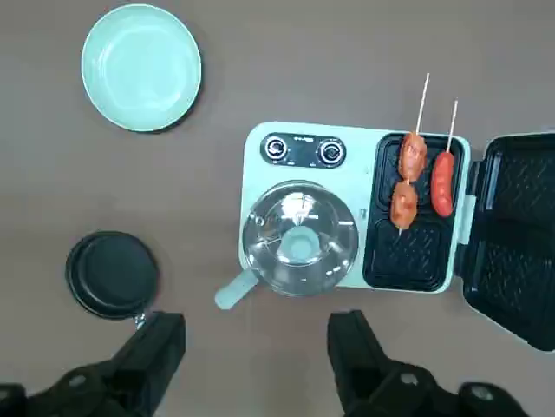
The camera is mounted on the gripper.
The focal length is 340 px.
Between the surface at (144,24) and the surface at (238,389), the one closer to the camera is the surface at (144,24).
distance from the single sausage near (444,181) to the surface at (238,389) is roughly 533 mm
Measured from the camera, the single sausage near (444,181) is 515 mm away.
